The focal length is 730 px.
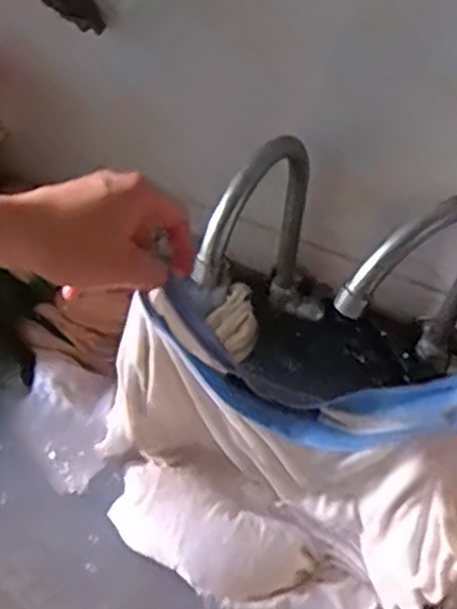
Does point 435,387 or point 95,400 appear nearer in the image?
point 435,387

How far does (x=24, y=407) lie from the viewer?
26.55 inches

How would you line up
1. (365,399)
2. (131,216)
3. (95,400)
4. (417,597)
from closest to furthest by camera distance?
1. (131,216)
2. (365,399)
3. (417,597)
4. (95,400)

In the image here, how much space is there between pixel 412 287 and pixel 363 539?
8.92 inches

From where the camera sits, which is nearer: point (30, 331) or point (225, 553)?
point (225, 553)

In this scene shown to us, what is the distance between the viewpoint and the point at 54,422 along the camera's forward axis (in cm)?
66.6

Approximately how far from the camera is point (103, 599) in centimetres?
58.3

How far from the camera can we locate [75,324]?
0.730 meters

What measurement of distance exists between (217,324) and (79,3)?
339mm

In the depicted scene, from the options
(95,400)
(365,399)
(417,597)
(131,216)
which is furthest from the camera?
(95,400)

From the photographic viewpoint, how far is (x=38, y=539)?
1.990ft

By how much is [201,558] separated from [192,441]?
0.096m

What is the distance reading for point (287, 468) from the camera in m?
0.587

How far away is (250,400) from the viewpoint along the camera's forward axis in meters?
0.473

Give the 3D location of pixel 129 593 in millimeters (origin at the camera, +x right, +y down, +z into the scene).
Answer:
(-77, 216, 588)

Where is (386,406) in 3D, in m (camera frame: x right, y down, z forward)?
(0.090, 0.057, 0.441)

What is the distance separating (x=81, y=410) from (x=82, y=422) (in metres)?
0.015

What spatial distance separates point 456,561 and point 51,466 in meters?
0.327

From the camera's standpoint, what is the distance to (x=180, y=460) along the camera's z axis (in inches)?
25.71

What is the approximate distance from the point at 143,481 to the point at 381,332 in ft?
0.906

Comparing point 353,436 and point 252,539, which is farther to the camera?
point 252,539

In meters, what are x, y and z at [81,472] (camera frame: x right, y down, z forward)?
(-0.127, 0.141, 0.643)

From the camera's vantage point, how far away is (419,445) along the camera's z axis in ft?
1.560
